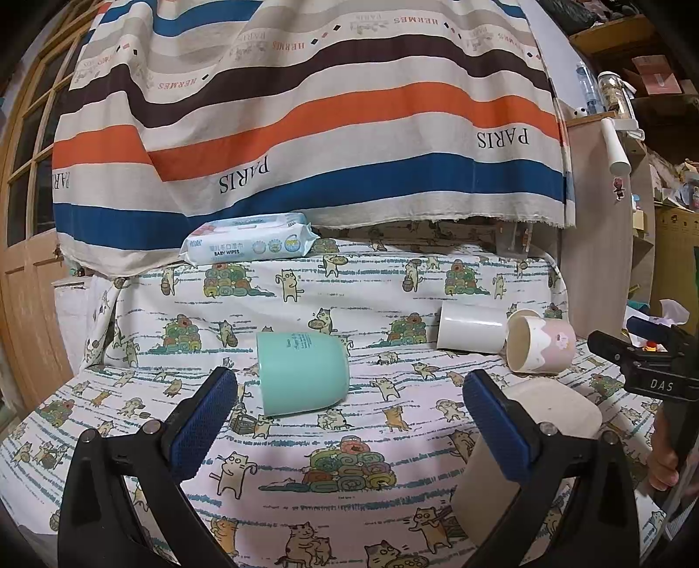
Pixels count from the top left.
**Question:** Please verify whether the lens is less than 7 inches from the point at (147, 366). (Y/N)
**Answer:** N

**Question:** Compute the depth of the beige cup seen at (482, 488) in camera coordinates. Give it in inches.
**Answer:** Around 4.4 inches.

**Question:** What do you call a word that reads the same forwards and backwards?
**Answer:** A word that reads the same in both directions is called a palindrome.

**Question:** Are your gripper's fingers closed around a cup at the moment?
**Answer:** No, the gripper's fingers are open and not holding a cup.

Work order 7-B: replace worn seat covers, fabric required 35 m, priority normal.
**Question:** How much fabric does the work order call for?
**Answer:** 35 m of fabric

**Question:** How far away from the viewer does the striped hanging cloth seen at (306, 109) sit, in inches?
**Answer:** Roughly 15.4 inches.

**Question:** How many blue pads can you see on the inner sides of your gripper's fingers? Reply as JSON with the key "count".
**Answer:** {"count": 2}

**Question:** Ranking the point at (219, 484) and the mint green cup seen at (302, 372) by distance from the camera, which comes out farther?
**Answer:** The mint green cup seen at (302, 372) is farther.

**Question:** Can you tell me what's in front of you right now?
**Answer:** Several cups lie on a surface covered in a cat-patterned cloth, with a pack of baby wipes behind them and a striped cloth hanging above.

